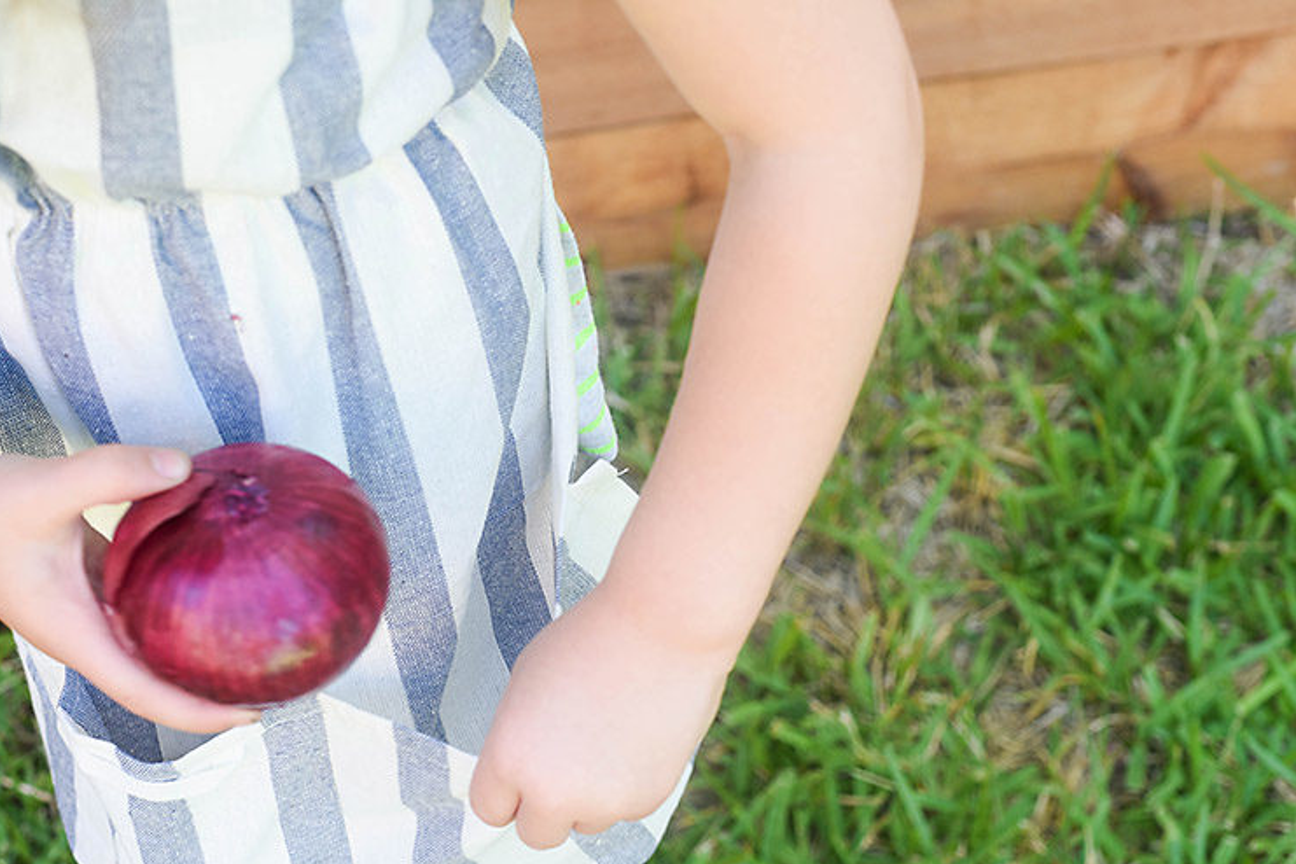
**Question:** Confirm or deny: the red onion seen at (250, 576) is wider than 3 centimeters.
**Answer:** yep

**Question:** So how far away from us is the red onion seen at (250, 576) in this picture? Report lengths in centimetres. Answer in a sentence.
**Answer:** The red onion seen at (250, 576) is at a depth of 64.8 centimeters.

